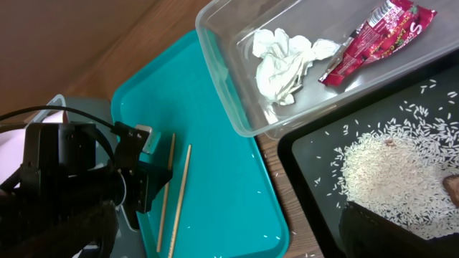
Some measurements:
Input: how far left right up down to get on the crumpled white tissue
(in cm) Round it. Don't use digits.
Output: right eight centimetres; up two centimetres
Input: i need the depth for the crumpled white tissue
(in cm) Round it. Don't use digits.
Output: thirty-three centimetres
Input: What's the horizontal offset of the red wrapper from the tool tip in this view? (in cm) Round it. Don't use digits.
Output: right eighteen centimetres
